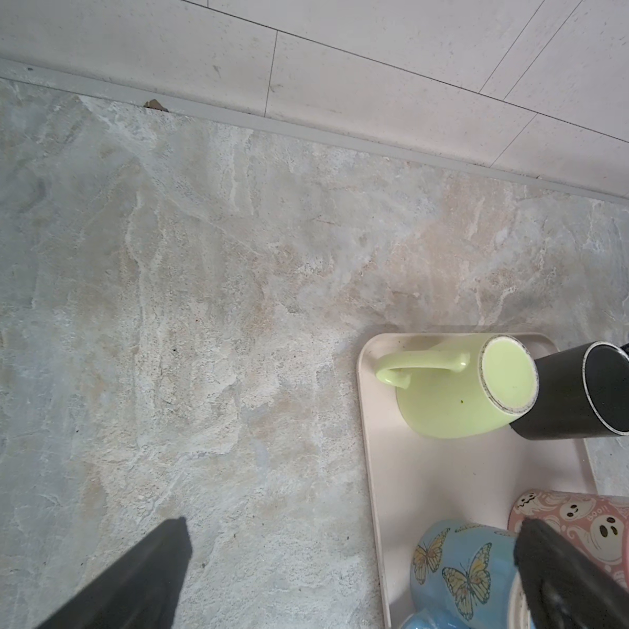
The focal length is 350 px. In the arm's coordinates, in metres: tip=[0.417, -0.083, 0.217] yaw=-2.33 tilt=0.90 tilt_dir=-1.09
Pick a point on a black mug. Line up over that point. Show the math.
Black mug: at (609, 404)
Going straight down, the gripper lands at: (257, 495)
Gap right in the picture ≈ 0.307 m
Gap up in the picture ≈ 0.069 m
Picture right, in the arm's axes = (cos(yaw), sin(yaw)) = (cos(-2.33), sin(-2.33)) = (-0.688, -0.725)
Picture up, in the arm's axes = (-sin(yaw), cos(yaw)) = (0.725, -0.688)
Move = gap right × picture right + gap up × picture up = 0.307 × (-0.688, -0.725) + 0.069 × (0.725, -0.688) = (-0.161, -0.270) m
Goal = tip + move = (0.417, -0.083) + (-0.161, -0.270) = (0.256, -0.353) m
Length of the move = √((-0.161)² + (-0.270)²) = 0.314 m
Lined up before the move (within 0.02 m)? 0.314 ≥ 0.02, so no
